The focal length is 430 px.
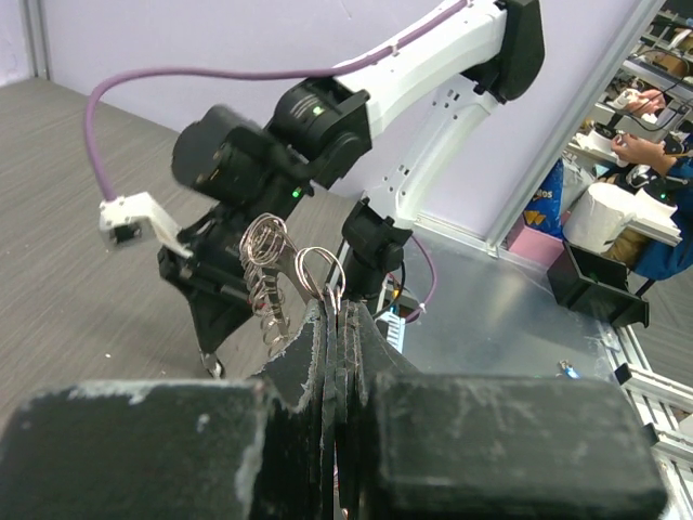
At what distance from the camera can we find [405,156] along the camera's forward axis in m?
0.54

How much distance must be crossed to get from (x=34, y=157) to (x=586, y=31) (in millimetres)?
888

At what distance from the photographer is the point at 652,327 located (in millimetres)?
2432

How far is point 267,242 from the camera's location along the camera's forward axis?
0.593 feet

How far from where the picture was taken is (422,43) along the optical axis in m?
0.39

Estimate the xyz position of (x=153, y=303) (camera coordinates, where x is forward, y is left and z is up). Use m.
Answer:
(0.527, 0.242, -0.052)

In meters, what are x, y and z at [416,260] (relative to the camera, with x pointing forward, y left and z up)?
(0.779, -0.126, 0.003)

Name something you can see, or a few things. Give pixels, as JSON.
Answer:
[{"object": "ring", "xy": [322, 268]}]

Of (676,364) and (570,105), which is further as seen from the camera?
(676,364)

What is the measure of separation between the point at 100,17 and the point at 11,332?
0.64 meters

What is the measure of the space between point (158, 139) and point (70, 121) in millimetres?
149

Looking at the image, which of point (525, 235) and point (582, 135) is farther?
point (582, 135)

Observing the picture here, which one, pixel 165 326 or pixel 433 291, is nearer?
pixel 165 326

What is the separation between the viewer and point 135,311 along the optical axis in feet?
1.68

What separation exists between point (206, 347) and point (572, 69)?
2.303 ft

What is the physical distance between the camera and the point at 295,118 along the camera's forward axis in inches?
14.30

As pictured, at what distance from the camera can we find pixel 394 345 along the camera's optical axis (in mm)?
606

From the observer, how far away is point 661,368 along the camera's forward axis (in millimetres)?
2142
